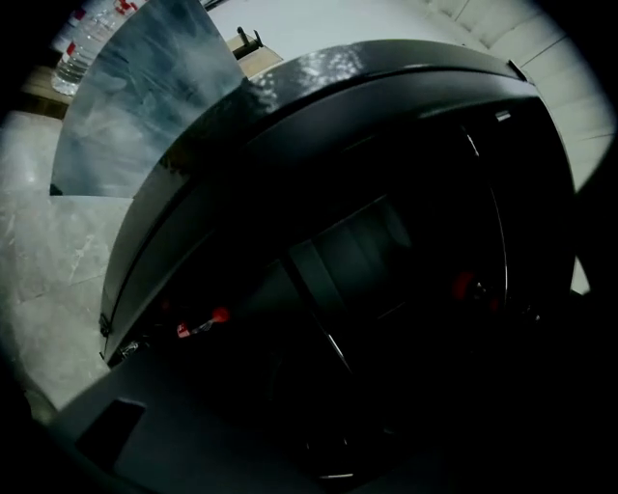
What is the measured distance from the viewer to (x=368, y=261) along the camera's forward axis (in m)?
0.34

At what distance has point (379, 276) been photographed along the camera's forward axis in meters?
0.34

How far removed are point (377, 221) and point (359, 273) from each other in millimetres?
132

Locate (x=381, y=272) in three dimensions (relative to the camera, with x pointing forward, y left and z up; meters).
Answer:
(0.339, -0.175, -0.065)

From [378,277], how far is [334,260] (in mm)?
119

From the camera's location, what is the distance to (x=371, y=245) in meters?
0.33

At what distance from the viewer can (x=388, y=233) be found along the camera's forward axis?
32.8cm

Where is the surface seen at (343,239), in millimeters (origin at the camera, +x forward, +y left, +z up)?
(334, -74, 15)

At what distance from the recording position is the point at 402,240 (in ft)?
1.07

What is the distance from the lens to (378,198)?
312 mm

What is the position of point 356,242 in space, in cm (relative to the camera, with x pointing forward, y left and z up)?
(33.4, -10.7, 0.9)

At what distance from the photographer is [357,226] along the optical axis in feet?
1.07

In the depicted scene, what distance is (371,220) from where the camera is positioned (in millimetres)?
324

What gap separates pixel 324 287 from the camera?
35.3 cm

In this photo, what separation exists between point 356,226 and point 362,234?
25mm

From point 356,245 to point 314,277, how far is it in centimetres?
12.8
